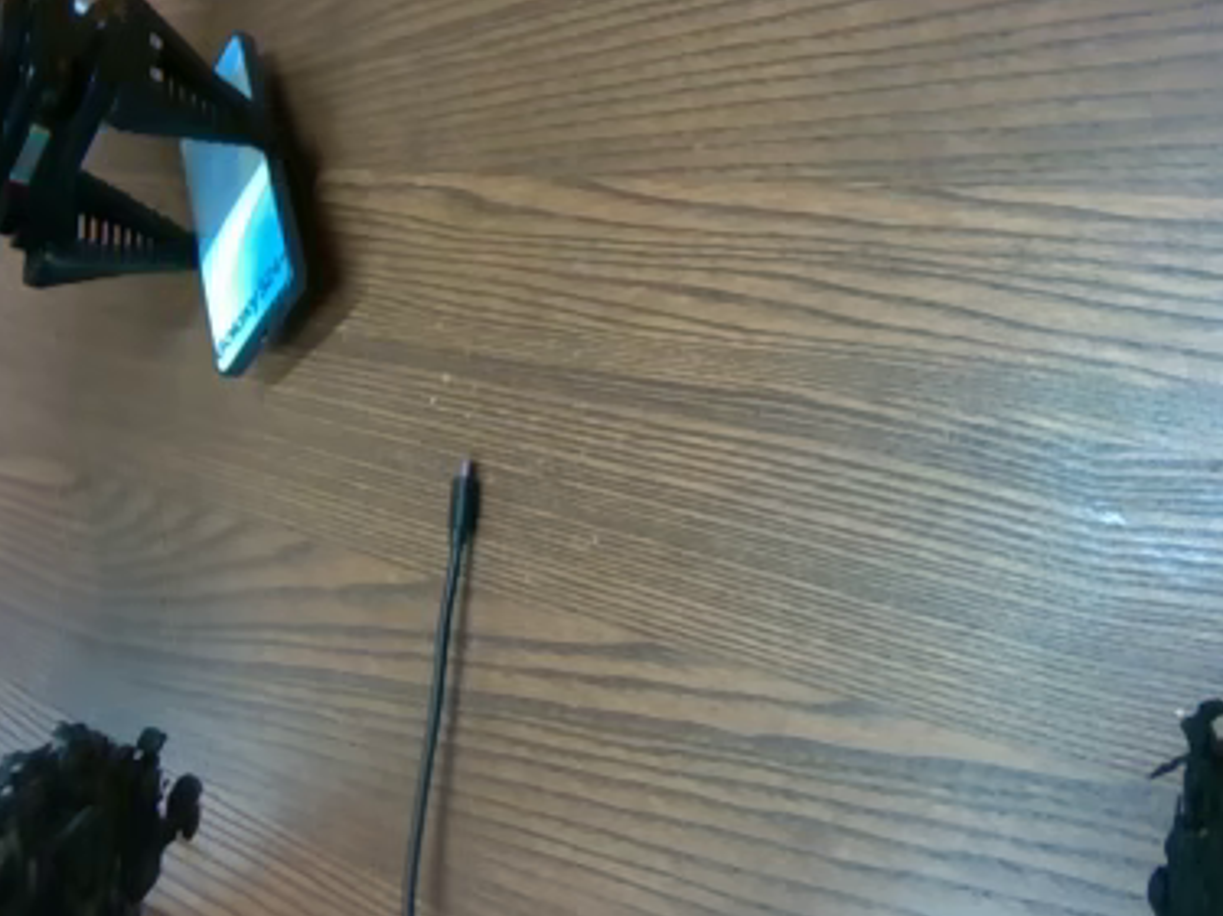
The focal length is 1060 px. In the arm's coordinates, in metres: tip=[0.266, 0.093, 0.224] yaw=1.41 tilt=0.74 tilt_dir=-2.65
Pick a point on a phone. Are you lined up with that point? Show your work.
Phone: pixel (249, 262)
Spot straight below the gripper: (1080, 631)
Offset right in the image ≈ -0.326 m
Offset up in the image ≈ 0.142 m
Image right, in the arm's axes = (cos(yaw), sin(yaw)) = (cos(1.41), sin(1.41)) = (0.160, 0.987)
Image up, in the arm's axes = (-sin(yaw), cos(yaw)) = (-0.987, 0.160)
Move = offset right × image right + offset up × image up = -0.326 × (0.160, 0.987) + 0.142 × (-0.987, 0.160) = (-0.192, -0.299) m
Target = tip + move = (0.266, 0.093) + (-0.192, -0.299) = (0.074, -0.206) m
Distance to move = √((-0.192)² + (-0.299)²) = 0.355 m
Lined up (within 0.02 m)? 0.355 ≥ 0.02, so no
